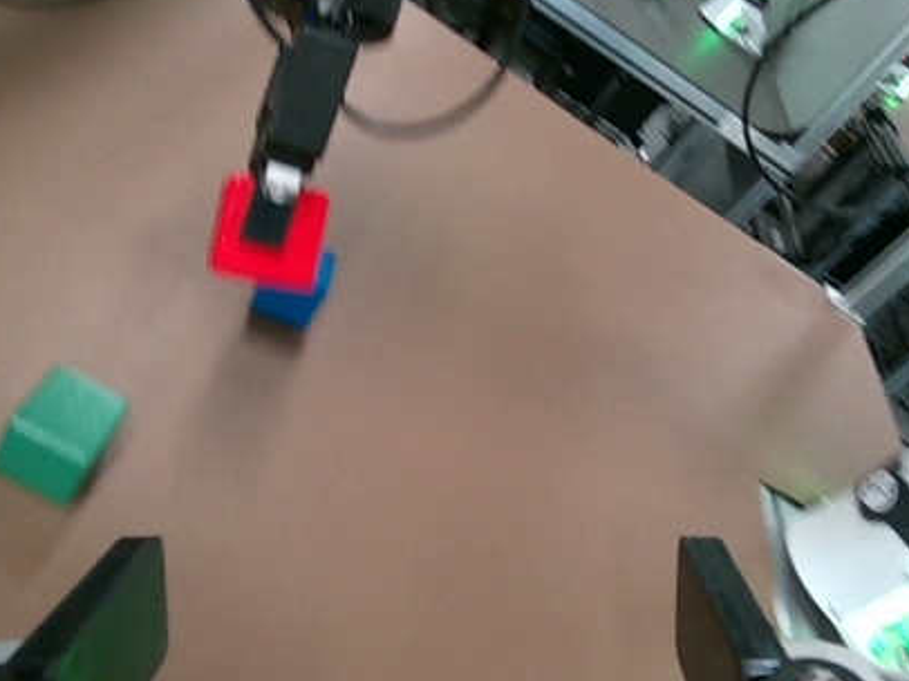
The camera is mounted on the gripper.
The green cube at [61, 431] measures 5.4 cm across.
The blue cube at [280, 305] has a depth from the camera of 71.8 cm.
